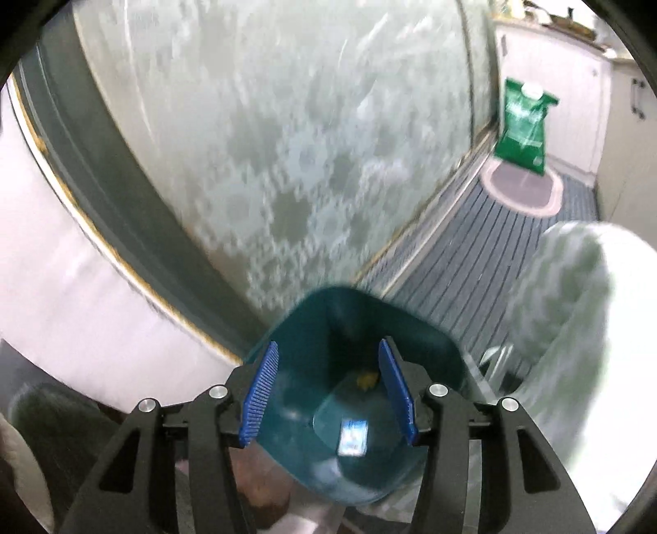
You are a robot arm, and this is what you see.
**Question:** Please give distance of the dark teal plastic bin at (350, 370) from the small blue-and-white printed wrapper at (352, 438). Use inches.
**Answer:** Straight line: 5.8 in.

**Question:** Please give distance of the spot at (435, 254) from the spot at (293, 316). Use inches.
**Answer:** Straight line: 19.7 in.

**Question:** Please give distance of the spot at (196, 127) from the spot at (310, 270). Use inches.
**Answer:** Straight line: 10.4 in.

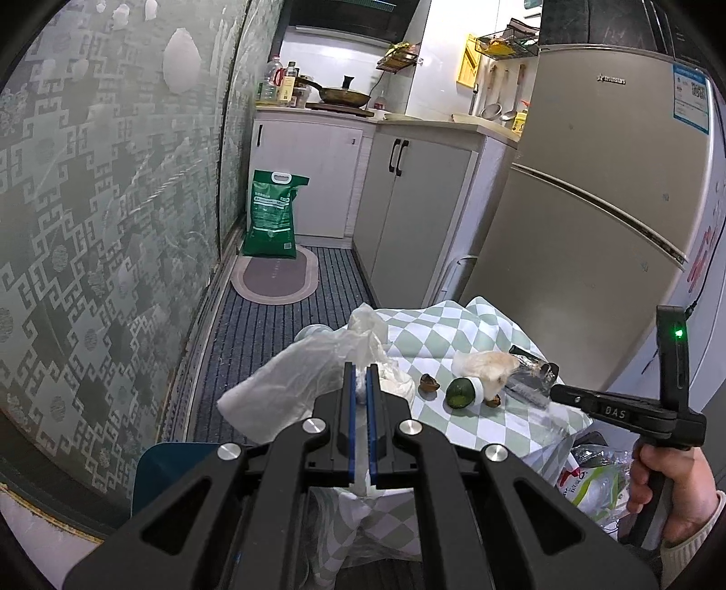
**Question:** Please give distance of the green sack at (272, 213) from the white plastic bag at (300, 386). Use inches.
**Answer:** Straight line: 48.8 in.

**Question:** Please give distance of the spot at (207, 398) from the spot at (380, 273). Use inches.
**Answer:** Straight line: 28.9 in.

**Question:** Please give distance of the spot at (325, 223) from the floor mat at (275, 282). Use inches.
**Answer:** Straight line: 18.4 in.

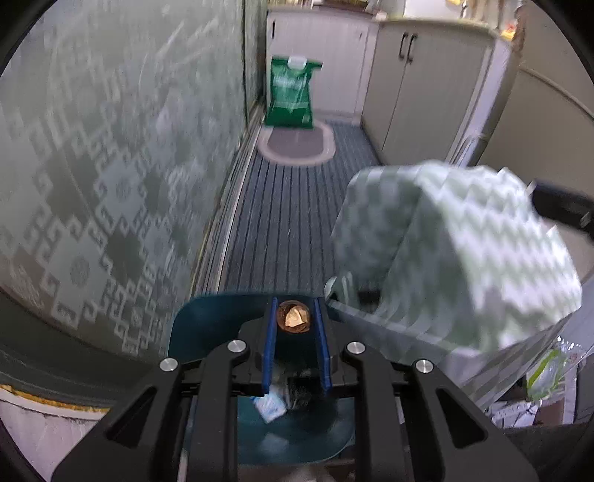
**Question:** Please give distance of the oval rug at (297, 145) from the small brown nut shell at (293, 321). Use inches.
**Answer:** Straight line: 41.3 in.

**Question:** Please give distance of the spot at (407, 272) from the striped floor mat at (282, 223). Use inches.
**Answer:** Straight line: 21.3 in.

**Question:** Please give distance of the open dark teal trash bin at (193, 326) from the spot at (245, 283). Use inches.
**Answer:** Straight line: 12.3 in.

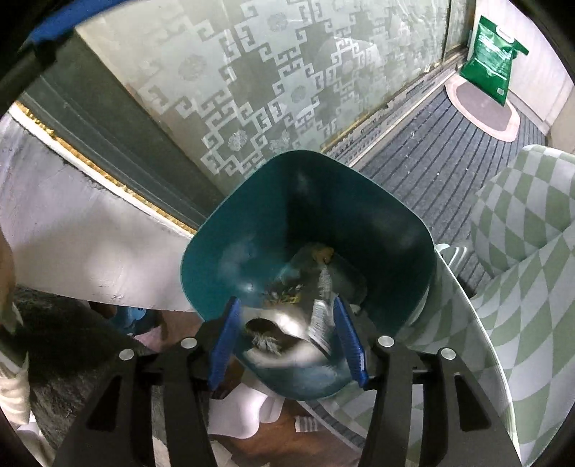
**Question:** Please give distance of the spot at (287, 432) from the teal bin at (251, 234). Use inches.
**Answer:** Straight line: 20.8 in.

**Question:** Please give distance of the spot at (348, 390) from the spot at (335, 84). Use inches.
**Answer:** Straight line: 16.0 in.

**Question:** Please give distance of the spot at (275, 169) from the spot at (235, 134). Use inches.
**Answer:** Straight line: 2.7 in.

